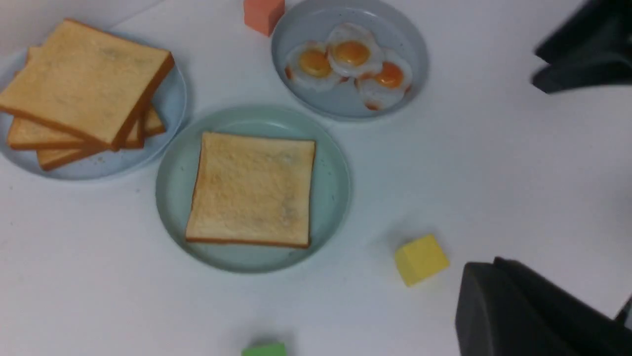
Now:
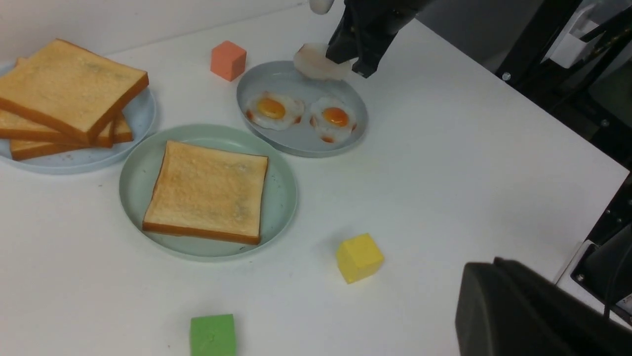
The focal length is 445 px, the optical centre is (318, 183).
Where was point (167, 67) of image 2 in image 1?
[194, 27]
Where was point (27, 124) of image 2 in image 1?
[50, 134]
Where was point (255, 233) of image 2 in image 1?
[304, 240]
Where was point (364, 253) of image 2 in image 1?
[428, 260]
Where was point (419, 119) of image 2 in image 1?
[493, 60]
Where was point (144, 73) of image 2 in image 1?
[167, 53]
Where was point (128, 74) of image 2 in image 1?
[149, 57]
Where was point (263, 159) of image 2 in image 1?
[310, 144]
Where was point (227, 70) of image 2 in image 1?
[264, 24]
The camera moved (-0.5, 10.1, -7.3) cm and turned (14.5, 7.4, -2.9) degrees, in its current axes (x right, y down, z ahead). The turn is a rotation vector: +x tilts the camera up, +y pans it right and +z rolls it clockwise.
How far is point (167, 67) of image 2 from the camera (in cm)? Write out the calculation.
Match in image 1: (194, 27)
Lens distortion: small
Corrected for the turn = (194, 27) rotated by (-14.5, -7.4, 2.9) degrees = (144, 134)
Disparity in y = 134 − 67 = 67 px
Pixels from centre = 134 − 183 = -49 px
Depth = (focal length × move down − pixels from centre × move ahead) / disparity = (445 × 10.1 − (-49) × (-7.3)) / 67 = (4494.5 − 357.7) / 67 = 4136.8 / 67 = 61.7 cm
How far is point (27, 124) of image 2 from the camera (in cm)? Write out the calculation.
Match in image 1: (50, 134)
Lens distortion: small
Corrected for the turn = (50, 134) rotated by (-14.5, -7.4, 2.9) degrees = (-35, 232)
Disparity in y = 232 − 124 = 108 px
Pixels from centre = 232 − 183 = 49 px
Depth = (focal length × move down − pixels from centre × move ahead) / disparity = (445 × 10.1 − 49 × (-7.3)) / 108 = (4494.5 − (-357.7)) / 108 = 4852.2 / 108 = 44.9 cm
